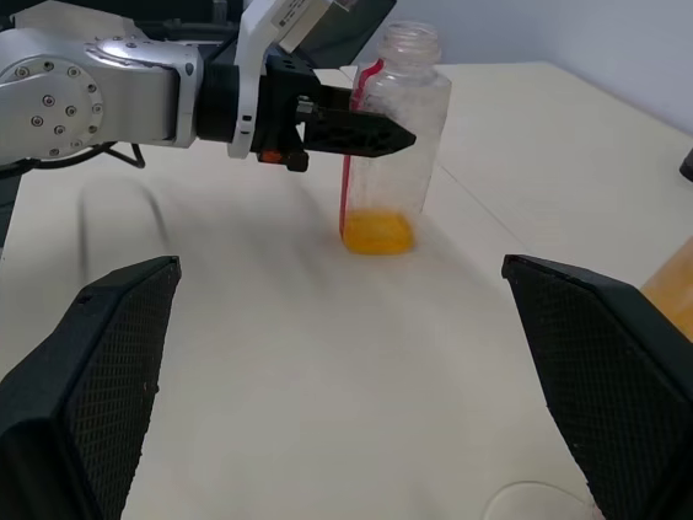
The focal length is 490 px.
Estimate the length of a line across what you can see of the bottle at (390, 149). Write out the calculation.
True span ≈ 16.2 cm
Edges: (372, 253), (414, 22)
Apparent span = √((414 - 372)² + (253 - 22)²) = 235 px
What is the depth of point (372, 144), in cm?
29.9
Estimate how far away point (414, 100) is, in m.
0.288
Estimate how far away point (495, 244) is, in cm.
38.5
